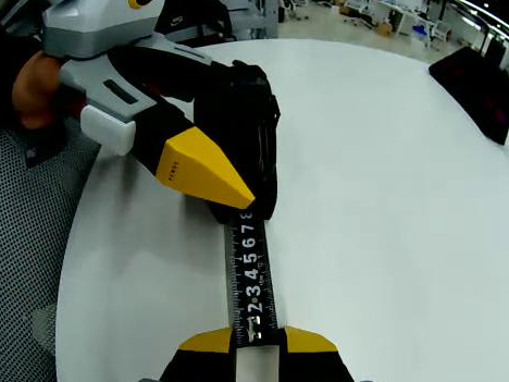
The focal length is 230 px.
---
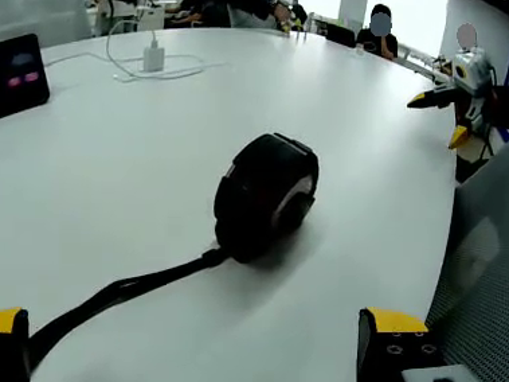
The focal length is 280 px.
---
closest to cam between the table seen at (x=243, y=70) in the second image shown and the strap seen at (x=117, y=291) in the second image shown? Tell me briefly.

That's the strap.

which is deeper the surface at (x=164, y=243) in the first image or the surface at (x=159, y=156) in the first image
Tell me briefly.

The surface at (x=164, y=243) in the first image is farther.

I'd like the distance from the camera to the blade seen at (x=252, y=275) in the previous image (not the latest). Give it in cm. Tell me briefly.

It's 11.4 cm away.

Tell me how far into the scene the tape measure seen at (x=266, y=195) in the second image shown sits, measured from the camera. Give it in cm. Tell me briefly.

18.1 cm, roughly.

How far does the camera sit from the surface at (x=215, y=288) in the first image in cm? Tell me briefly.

Looks like 13.3 cm.

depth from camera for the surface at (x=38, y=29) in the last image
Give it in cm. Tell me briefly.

The surface at (x=38, y=29) in the last image sits about 70.5 cm away.

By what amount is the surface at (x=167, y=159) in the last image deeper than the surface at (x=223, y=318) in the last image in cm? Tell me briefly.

Roughly 13.0 cm.

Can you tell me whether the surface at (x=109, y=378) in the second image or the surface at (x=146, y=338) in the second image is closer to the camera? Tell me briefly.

Going with the surface at (x=109, y=378) in the second image.

